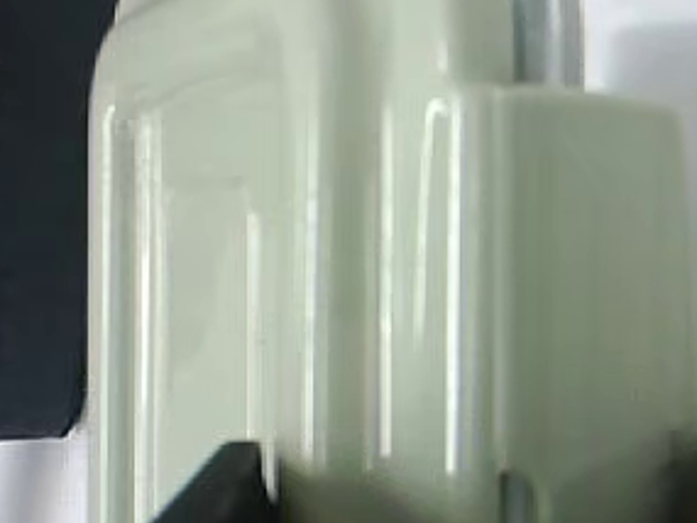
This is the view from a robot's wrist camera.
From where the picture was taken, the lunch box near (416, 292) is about 9.1 centimetres away.
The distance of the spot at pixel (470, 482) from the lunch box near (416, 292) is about 1.5 centimetres.
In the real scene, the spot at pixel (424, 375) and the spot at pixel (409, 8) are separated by 2.9 centimetres, point to point.
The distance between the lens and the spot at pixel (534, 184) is 8.7 centimetres.
